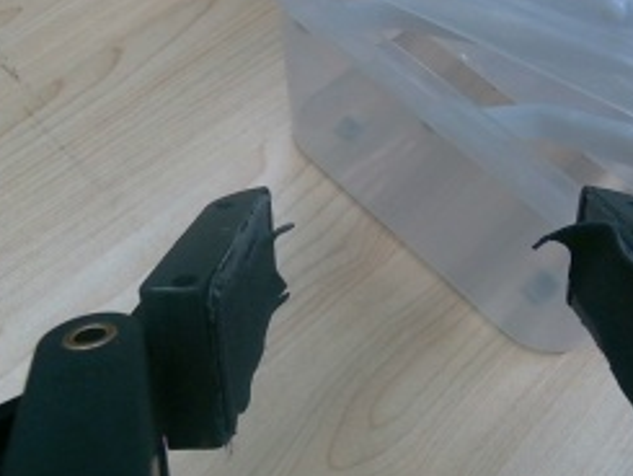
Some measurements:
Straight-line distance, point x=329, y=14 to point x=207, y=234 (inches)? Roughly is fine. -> It's about 4 inches.
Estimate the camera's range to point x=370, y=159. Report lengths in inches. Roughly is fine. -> Around 9 inches.
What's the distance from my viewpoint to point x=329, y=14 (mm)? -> Looks like 177 millimetres.
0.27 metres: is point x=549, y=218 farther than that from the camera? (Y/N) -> N
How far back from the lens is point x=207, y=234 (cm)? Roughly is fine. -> Somewhere near 9 centimetres.
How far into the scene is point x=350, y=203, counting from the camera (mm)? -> About 258 millimetres.
